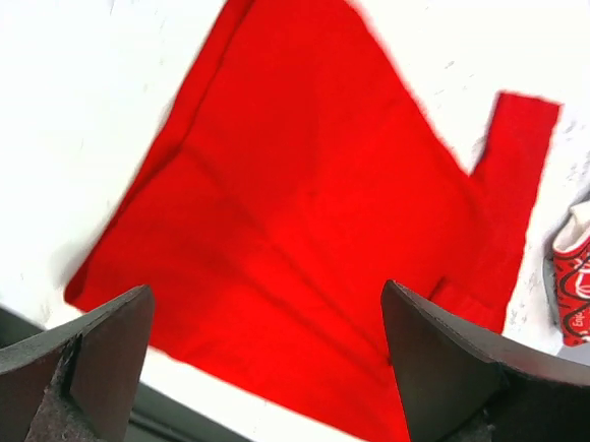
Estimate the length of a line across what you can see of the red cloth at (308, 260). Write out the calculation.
Physical size ≈ 33.7 cm
Opposite edges: (245, 389), (398, 78)
Size in pixels = √((398 − 245)² + (389 − 78)²) = 347 px
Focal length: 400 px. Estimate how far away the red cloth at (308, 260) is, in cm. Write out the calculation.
Distance from the camera = focal length × physical size / size in pixels = 400 × 33.7 / 347 = 38.8 cm
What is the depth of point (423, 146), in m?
0.426
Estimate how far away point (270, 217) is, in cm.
34.9
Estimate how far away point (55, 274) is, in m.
0.274
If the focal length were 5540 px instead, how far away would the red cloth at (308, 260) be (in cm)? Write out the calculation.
Distance from the camera = focal length × physical size / size in pixels = 5540 × 33.7 / 347 = 538.0 cm
